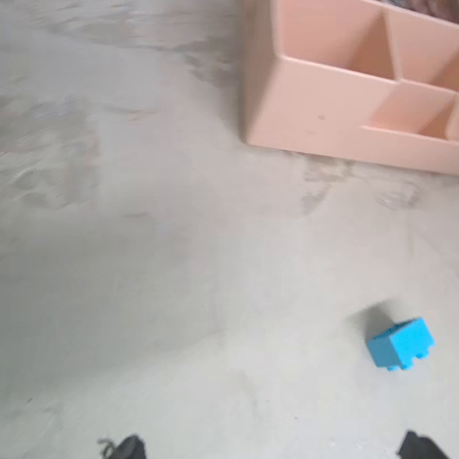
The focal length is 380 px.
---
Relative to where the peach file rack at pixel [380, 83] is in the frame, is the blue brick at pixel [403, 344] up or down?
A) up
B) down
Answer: B
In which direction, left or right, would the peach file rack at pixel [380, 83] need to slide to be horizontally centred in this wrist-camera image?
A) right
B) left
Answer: B
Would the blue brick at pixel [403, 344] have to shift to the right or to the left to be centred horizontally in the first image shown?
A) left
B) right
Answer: A
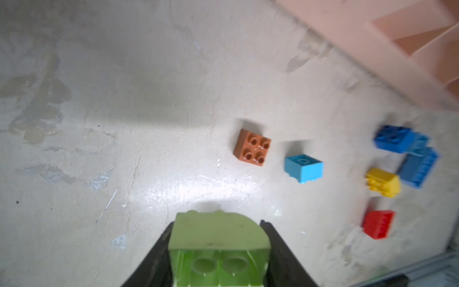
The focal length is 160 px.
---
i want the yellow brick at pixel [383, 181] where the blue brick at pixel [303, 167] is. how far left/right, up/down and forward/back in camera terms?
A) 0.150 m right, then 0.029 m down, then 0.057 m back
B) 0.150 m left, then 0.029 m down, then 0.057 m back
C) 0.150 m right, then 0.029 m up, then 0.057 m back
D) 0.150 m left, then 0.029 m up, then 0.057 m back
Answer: D
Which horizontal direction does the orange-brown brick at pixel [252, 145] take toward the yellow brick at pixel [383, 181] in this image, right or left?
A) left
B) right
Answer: B
